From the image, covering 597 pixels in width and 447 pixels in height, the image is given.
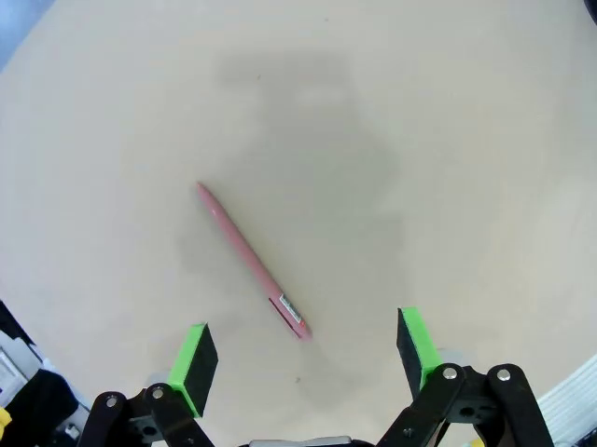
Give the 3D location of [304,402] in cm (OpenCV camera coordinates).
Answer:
(0.4, 16.2, 28.7)

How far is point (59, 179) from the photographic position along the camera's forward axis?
0.733 feet

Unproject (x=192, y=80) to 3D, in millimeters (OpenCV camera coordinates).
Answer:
(-71, -98, 201)

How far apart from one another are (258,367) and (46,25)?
34.6cm

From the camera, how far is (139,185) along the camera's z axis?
0.737 ft

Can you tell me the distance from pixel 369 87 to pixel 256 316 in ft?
0.61

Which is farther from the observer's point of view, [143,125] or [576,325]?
[576,325]

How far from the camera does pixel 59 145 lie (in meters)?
0.21

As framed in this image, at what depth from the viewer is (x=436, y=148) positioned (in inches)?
8.30

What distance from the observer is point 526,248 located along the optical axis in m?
0.23

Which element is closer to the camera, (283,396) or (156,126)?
(156,126)

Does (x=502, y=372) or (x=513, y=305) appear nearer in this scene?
(x=502, y=372)

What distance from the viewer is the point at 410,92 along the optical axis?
0.20 metres

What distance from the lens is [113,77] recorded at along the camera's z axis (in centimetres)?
19.9

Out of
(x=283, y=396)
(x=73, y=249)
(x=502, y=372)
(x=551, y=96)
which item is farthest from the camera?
(x=283, y=396)

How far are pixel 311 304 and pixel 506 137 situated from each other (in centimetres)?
19.1

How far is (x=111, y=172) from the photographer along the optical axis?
0.22 meters

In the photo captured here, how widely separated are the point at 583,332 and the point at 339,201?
1.026 ft

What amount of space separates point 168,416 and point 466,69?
24.9 centimetres

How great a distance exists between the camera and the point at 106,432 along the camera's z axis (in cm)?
8.0

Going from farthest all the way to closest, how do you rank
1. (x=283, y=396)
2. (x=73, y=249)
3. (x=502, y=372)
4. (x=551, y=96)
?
(x=283, y=396) > (x=73, y=249) > (x=551, y=96) > (x=502, y=372)

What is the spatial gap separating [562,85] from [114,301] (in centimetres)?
40.9

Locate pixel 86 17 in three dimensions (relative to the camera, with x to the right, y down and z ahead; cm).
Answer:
(-16.1, -16.0, 18.1)
